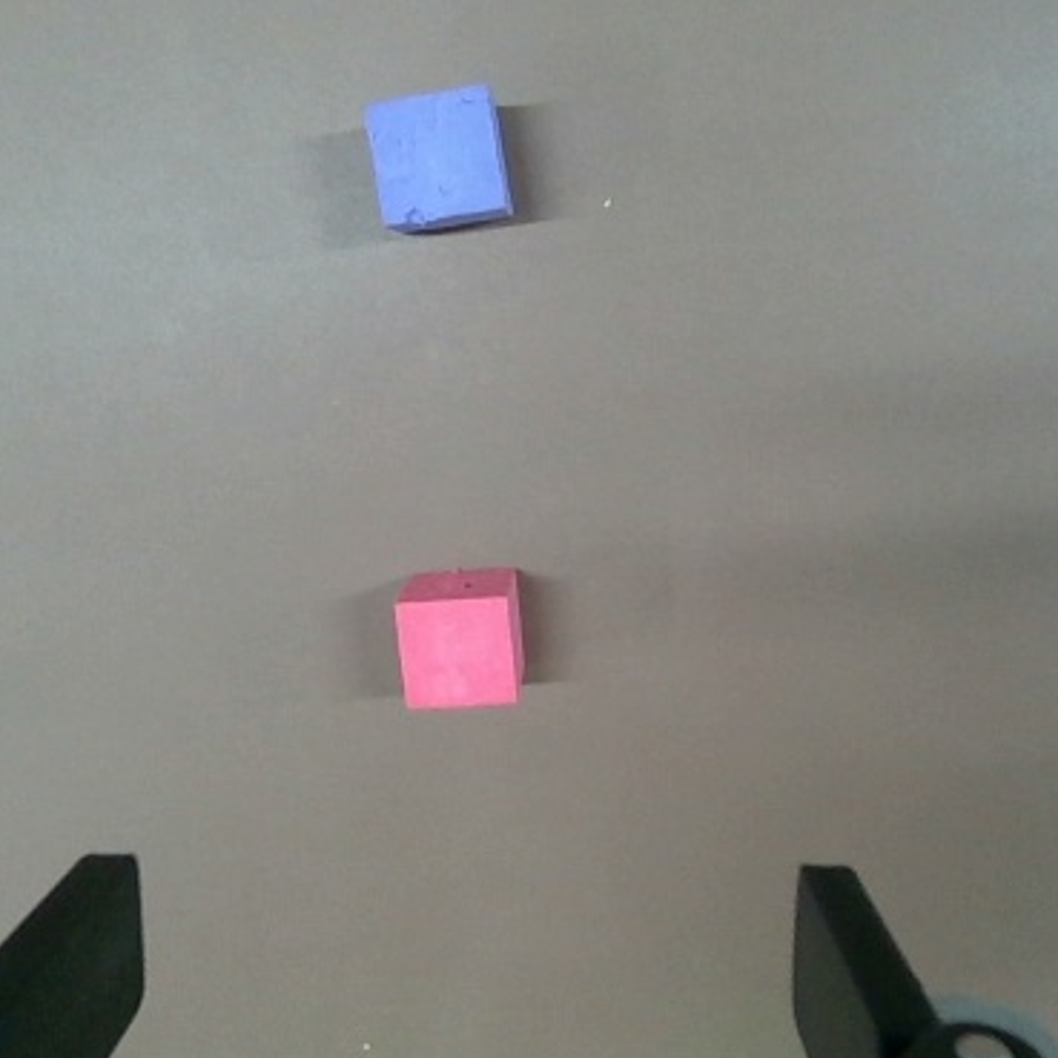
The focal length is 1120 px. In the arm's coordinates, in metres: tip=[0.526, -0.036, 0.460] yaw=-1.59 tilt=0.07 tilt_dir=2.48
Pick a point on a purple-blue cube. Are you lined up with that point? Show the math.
Purple-blue cube: pixel (440, 159)
Going straight down, the gripper lands at: (558, 497)
Offset right in the picture ~ -0.053 m
Offset up in the picture ~ 0.174 m
Picture right, in the arm's axes = (cos(yaw), sin(yaw)) = (cos(-1.59), sin(-1.59)) = (-0.019, -1.000)
Picture up, in the arm's axes = (-sin(yaw), cos(yaw)) = (1.000, -0.019)
Move = offset right * picture right + offset up * picture up = -0.053 * (-0.019, -1.000) + 0.174 * (1.000, -0.019) = (0.175, 0.050) m
Target = tip + move = (0.526, -0.036) + (0.175, 0.050) = (0.701, 0.014) m
Distance to move = sqrt(0.175**2 + 0.050**2) = 0.182 m
Lined up (within 0.02 m)? 0.182 >= 0.02, so no
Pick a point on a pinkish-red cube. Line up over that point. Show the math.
Pinkish-red cube: pixel (457, 649)
Going straight down, the gripper lands at: (558, 497)
Offset right in the picture ~ -0.054 m
Offset up in the picture ~ -0.073 m
Picture right, in the arm's axes = (cos(yaw), sin(yaw)) = (cos(-1.59), sin(-1.59)) = (-0.019, -1.000)
Picture up, in the arm's axes = (-sin(yaw), cos(yaw)) = (1.000, -0.019)
Move = offset right * picture right + offset up * picture up = -0.054 * (-0.019, -1.000) + (-0.073) * (1.000, -0.019) = (-0.072, 0.055) m
Target = tip + move = (0.526, -0.036) + (-0.072, 0.055) = (0.454, 0.019) m
Distance to move = sqrt((-0.072)**2 + 0.055**2) = 0.091 m
Already lined up (within 0.02 m)? 0.091 >= 0.02, so no
